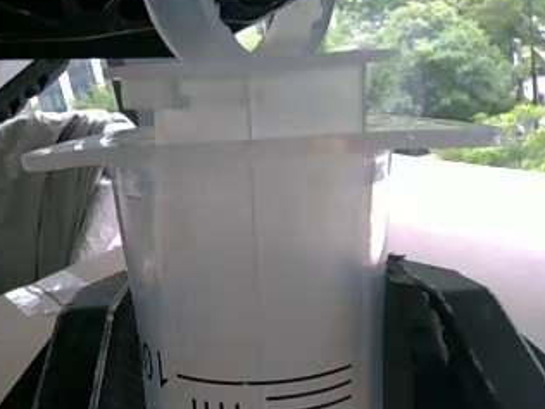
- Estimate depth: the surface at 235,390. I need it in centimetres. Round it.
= 8
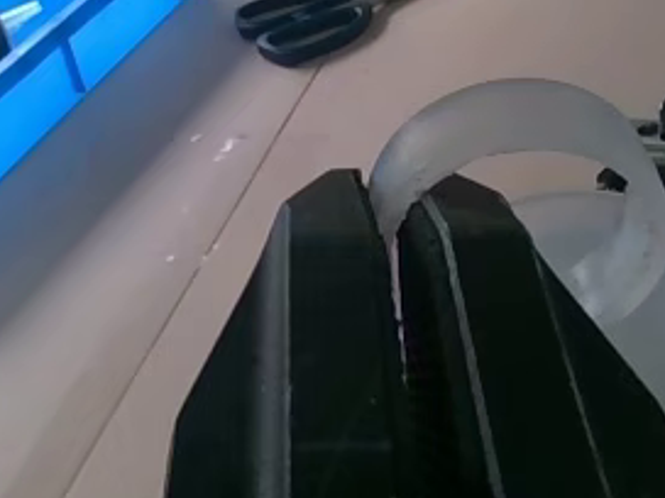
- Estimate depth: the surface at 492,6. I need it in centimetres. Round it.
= 54
